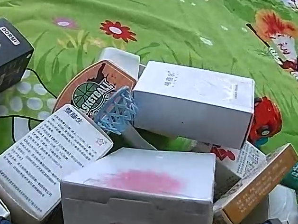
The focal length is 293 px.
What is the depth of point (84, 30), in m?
0.280
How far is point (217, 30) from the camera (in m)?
0.387
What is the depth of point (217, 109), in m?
0.183
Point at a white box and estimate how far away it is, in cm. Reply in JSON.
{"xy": [197, 100], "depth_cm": 18.5}
